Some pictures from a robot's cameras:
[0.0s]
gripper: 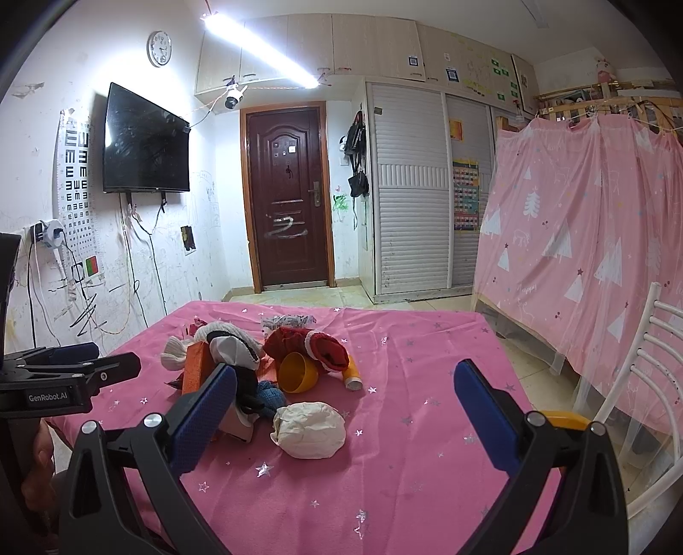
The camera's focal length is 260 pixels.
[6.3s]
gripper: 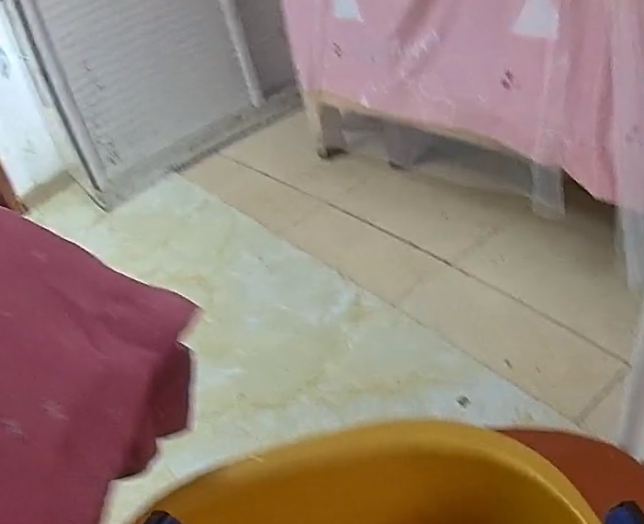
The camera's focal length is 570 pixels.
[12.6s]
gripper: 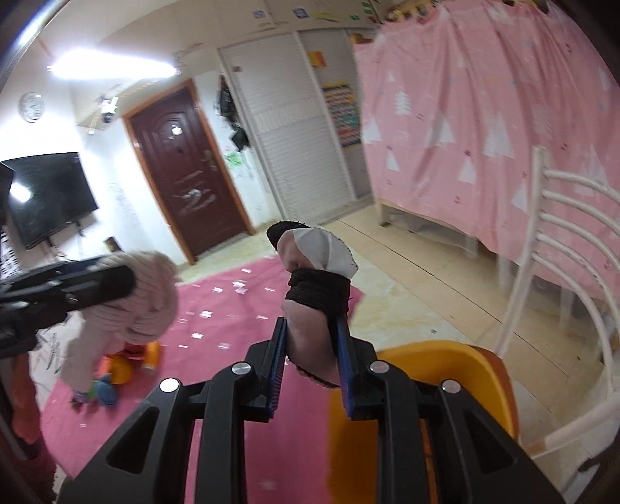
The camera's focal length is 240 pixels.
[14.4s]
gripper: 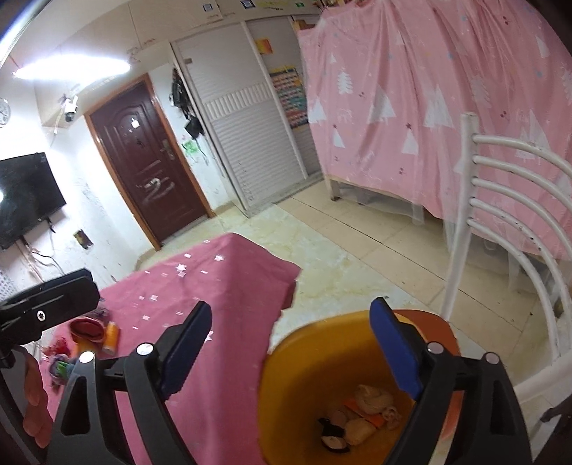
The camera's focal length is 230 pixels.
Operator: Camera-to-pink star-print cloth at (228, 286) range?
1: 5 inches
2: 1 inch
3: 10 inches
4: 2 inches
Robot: 3
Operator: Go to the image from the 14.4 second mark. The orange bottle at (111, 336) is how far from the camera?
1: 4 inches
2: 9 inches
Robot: 2
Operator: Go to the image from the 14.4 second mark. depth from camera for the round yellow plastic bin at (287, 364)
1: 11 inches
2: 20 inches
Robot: 1
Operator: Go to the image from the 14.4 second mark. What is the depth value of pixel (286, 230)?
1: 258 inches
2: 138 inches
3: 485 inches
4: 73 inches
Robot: 4
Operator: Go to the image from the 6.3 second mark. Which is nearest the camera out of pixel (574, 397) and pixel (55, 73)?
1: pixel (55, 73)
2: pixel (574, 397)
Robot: 2
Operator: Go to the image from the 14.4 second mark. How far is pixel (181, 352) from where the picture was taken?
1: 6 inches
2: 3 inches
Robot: 2
